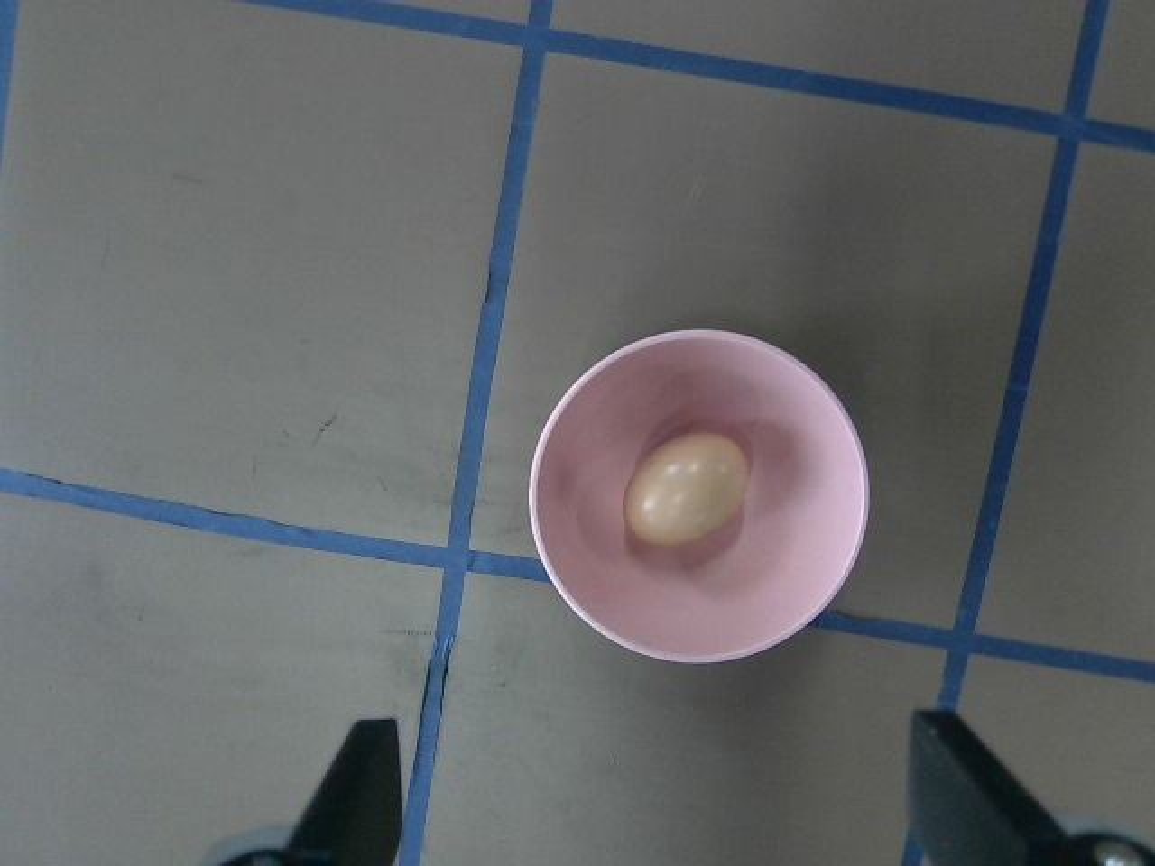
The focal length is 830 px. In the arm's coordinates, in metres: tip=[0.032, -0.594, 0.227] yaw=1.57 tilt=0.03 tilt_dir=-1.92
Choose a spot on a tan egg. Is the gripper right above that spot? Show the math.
Tan egg: at (688, 488)
Spot straight below the gripper: (625, 520)
Gap right in the picture ~ 0.027 m
Gap up in the picture ~ 0.016 m
Picture right, in the arm's axes = (cos(yaw), sin(yaw)) = (cos(1.57), sin(1.57)) = (0.001, 1.000)
Picture up, in the arm's axes = (-sin(yaw), cos(yaw)) = (-1.000, 0.001)
Move = gap right * picture right + gap up * picture up = 0.027 * (0.001, 1.000) + 0.016 * (-1.000, 0.001) = (-0.016, 0.027) m
Target = tip + move = (0.032, -0.594) + (-0.016, 0.027) = (0.016, -0.567) m
Distance to move = sqrt((-0.016)**2 + 0.027**2) = 0.031 m
Lined up (within 0.02 m)? 0.031 >= 0.02, so no
